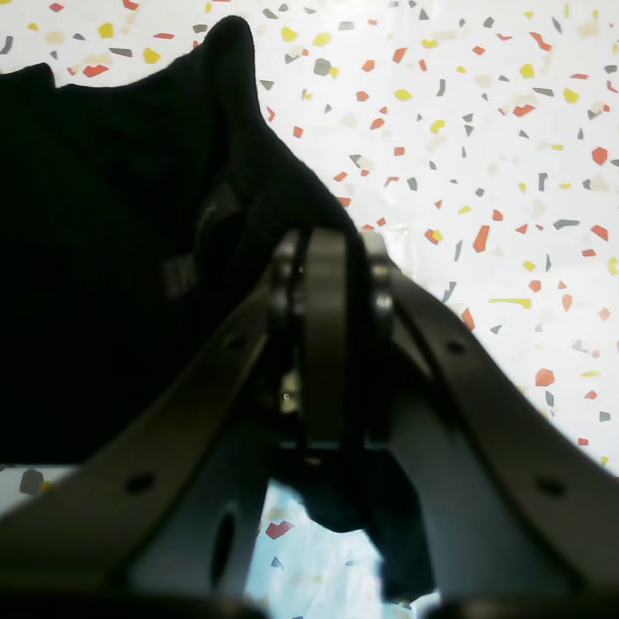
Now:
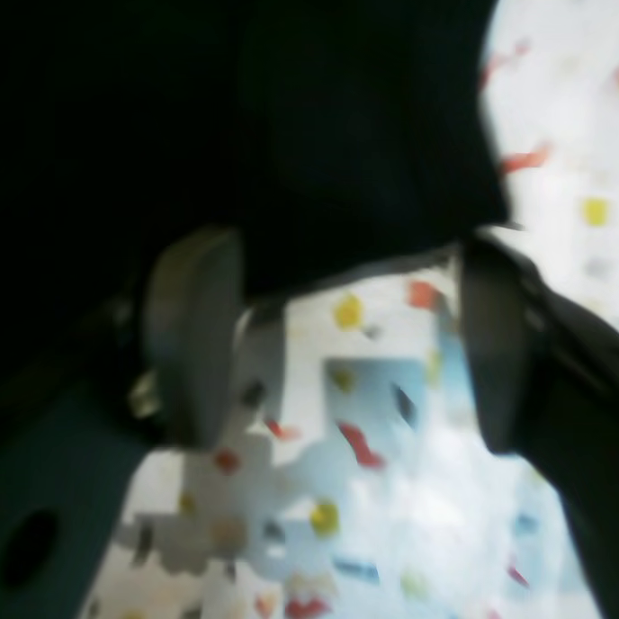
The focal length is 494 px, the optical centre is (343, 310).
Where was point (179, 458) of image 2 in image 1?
hidden
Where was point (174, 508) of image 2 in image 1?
hidden
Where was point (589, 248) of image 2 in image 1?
hidden
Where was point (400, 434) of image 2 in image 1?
hidden
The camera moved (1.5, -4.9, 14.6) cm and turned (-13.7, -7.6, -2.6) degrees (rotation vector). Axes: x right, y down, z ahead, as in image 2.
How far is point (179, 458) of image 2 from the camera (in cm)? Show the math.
Same point in image 1: hidden, so can't triangulate
Estimated depth ~ 17.7 cm
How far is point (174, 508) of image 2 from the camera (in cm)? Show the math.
Same point in image 1: hidden, so can't triangulate
Estimated depth ~ 17.8 cm
